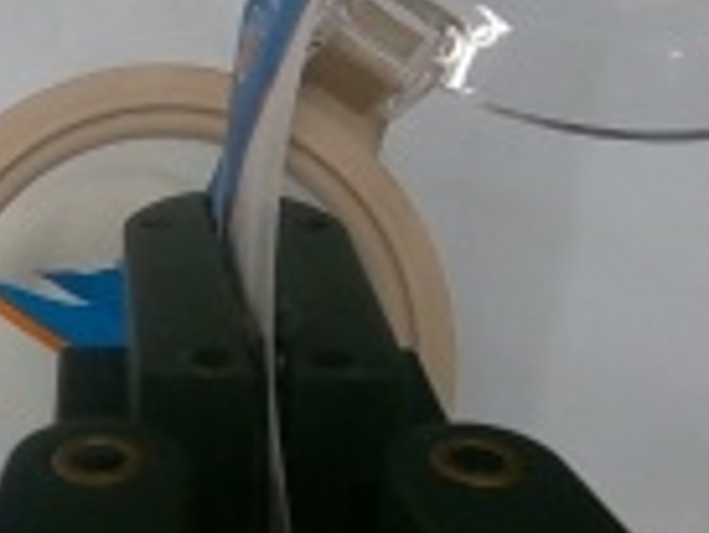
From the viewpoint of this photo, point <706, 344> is 28.6 centimetres away.
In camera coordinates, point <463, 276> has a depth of 26.7 centimetres.
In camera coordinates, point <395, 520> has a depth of 7.5 centimetres.
